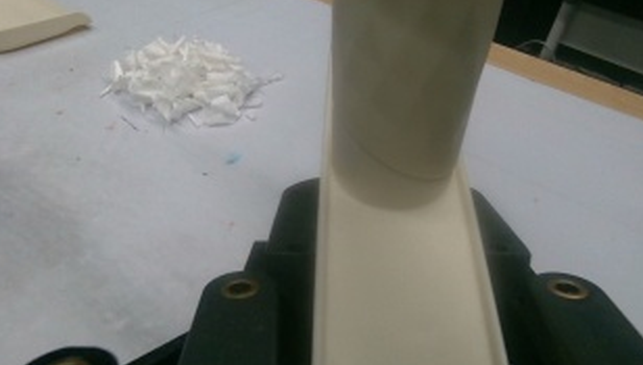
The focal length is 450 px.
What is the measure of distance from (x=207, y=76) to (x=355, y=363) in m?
0.327

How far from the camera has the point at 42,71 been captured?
0.380 metres

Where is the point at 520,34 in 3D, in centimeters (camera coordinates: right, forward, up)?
(73.9, 167.0, 54.8)

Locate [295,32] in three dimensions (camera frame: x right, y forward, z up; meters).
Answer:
(-0.026, 0.468, 0.152)

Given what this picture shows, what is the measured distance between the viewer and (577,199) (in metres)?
0.307

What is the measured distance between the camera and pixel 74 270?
239 mm

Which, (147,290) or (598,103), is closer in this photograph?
(147,290)

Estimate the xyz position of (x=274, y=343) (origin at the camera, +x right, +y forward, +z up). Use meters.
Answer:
(-0.006, 0.061, -0.022)

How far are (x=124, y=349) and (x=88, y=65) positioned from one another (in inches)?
10.80

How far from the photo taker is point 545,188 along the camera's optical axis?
1.025 feet

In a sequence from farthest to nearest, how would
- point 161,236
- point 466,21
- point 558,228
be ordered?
1. point 558,228
2. point 161,236
3. point 466,21

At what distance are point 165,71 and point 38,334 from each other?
21.3 centimetres

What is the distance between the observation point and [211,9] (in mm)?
493

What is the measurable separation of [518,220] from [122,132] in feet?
0.915

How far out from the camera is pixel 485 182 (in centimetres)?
31.3

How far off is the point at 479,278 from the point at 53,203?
27.1cm

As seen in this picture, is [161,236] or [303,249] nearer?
[303,249]

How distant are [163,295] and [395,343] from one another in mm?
190

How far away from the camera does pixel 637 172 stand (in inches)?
13.08

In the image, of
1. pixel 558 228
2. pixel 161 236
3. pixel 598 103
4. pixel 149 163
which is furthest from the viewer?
pixel 598 103

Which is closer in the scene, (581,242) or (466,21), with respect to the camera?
(466,21)

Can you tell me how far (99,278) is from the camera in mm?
237

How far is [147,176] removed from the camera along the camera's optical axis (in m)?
0.296
